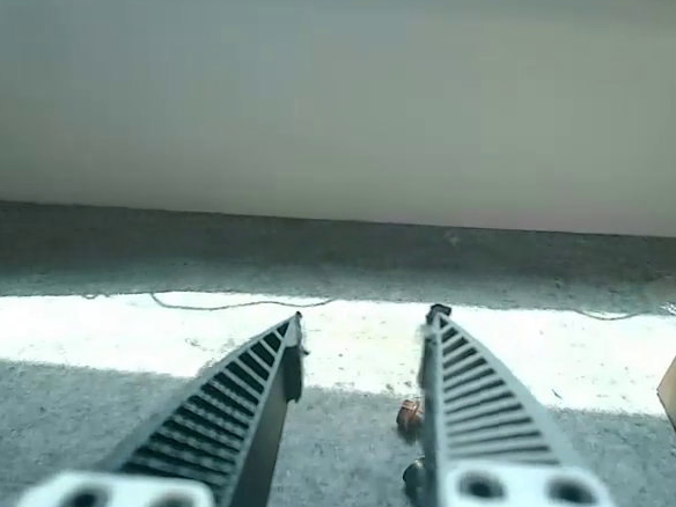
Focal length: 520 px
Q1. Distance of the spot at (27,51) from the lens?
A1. 0.443 m

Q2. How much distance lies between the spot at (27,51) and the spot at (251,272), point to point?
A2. 0.270 m

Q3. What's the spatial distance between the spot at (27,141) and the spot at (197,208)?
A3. 0.167 m

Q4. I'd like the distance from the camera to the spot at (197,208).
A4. 0.529 m

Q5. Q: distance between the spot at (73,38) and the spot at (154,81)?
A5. 0.072 m

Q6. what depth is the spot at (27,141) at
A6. 0.490 m

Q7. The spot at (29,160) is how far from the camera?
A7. 0.501 m

